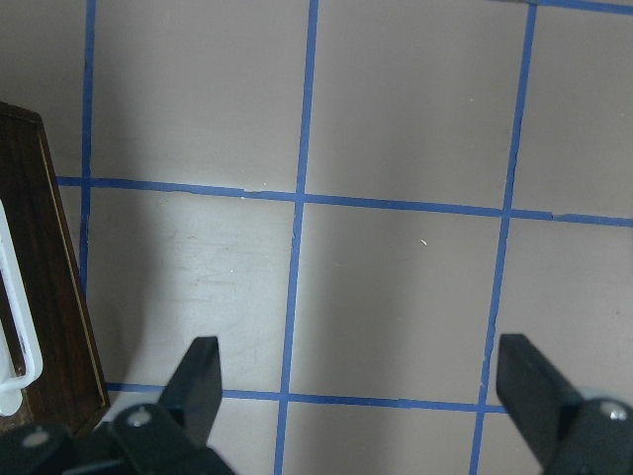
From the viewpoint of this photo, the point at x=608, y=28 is 49 centimeters away.
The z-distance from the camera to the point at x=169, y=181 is 50 centimeters.
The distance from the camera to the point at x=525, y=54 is 49 centimeters.
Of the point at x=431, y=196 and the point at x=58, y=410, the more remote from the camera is the point at x=431, y=196.
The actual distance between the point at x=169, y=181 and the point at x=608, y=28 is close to 50 centimeters.
